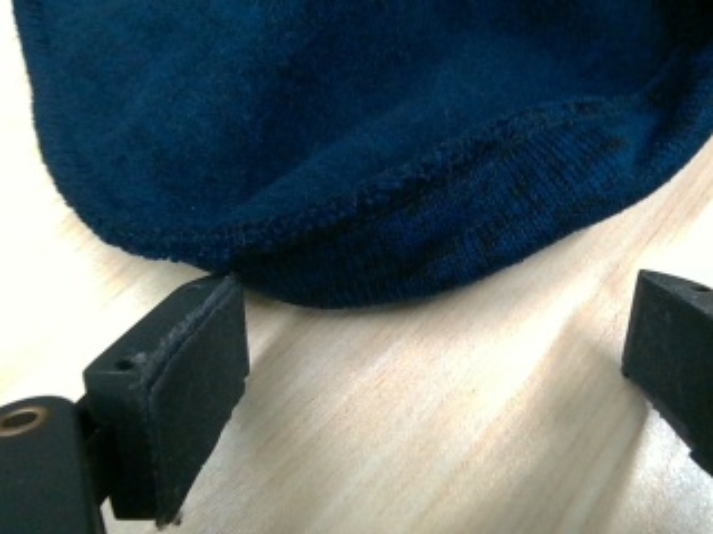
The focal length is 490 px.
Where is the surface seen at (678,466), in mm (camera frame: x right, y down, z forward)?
(64, 40, 91)

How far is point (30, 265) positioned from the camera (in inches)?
4.93

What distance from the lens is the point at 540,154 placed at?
8.6 centimetres

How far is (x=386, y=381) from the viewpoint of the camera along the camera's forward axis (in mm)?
104

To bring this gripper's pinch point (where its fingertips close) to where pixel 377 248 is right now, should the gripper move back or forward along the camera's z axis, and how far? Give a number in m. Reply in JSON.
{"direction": "back", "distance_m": 0.024}

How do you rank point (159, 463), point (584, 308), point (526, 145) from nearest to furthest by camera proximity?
1. point (159, 463)
2. point (526, 145)
3. point (584, 308)

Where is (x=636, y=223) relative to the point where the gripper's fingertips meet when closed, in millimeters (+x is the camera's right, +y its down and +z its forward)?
(50, -18, 1)

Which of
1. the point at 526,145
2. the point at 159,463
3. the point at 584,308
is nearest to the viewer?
the point at 159,463

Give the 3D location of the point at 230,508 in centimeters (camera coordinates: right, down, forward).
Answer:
(-2.5, 4.8, 9.7)

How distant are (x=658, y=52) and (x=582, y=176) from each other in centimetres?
4.6

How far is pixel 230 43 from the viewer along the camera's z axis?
120 millimetres

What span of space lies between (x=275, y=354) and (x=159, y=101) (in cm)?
6.4

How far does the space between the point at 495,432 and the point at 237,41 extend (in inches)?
4.26

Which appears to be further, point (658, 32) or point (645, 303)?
point (658, 32)

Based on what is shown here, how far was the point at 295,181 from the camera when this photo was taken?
3.86 inches

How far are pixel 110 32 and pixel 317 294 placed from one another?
0.299 feet

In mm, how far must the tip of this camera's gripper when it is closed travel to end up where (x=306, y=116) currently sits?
52

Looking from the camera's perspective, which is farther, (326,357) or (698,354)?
(326,357)

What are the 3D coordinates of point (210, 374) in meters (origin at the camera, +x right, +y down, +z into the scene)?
(-0.022, 0.017, 0.076)

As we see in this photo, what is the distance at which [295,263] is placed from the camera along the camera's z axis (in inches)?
3.59

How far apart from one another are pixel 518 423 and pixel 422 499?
0.97 inches

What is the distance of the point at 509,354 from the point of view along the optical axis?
10.4 cm

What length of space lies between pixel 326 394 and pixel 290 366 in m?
0.010

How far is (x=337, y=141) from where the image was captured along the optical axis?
10.6 centimetres

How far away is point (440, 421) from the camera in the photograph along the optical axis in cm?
10.0

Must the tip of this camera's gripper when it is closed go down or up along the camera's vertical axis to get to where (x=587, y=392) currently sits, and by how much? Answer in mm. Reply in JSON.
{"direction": "down", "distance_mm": 19}

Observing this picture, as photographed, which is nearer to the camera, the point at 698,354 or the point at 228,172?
the point at 698,354
